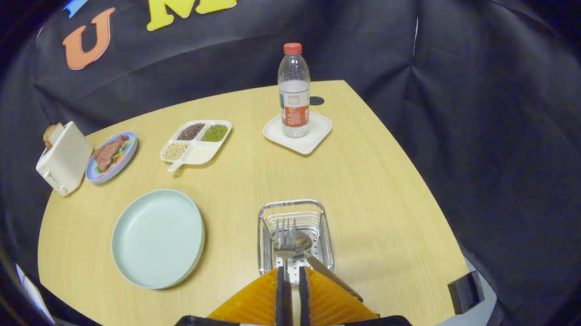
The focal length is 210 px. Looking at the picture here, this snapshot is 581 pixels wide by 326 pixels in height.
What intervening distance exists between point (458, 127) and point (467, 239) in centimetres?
57.0

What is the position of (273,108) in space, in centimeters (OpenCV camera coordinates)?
(-5.0, -18.1, 59.6)

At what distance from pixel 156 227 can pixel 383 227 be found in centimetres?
38.9

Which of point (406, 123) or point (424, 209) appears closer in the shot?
point (424, 209)

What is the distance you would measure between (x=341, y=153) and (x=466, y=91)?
57.1 centimetres

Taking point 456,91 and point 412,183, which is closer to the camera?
point 412,183

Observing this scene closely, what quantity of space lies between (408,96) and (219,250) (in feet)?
3.18

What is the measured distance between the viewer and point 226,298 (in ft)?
0.73

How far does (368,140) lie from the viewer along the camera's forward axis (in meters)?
0.46

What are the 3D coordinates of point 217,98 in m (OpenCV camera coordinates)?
(-0.261, -0.269, 0.696)

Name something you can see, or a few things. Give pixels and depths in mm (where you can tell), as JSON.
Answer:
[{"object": "spoon", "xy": [301, 243]}, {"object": "wire holder", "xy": [266, 225]}, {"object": "plate", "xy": [158, 238], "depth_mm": 294}]

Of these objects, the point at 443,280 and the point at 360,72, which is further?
the point at 360,72

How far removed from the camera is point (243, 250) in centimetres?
28.2

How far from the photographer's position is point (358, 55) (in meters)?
0.73

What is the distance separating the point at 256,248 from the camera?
0.933 feet

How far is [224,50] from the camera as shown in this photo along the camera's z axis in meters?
0.67

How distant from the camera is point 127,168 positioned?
45.0 centimetres

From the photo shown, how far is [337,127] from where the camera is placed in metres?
0.51
